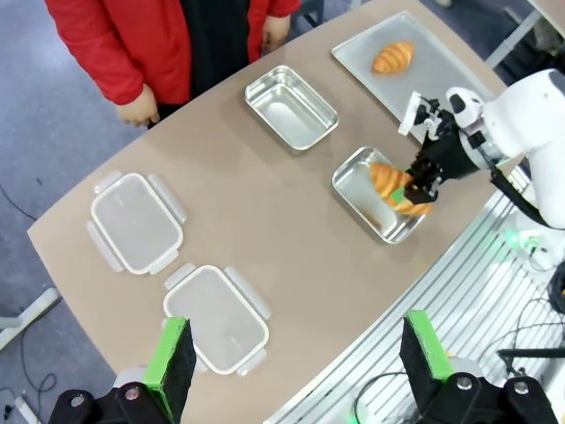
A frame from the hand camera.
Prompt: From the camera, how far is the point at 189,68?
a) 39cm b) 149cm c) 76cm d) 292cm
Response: c

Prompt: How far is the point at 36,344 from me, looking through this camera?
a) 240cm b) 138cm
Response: b

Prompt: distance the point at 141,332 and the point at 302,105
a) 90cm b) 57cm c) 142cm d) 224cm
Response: b

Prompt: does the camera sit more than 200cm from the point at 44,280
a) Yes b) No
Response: b

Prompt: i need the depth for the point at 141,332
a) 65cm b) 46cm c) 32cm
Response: a

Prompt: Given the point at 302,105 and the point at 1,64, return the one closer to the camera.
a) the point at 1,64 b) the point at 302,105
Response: b

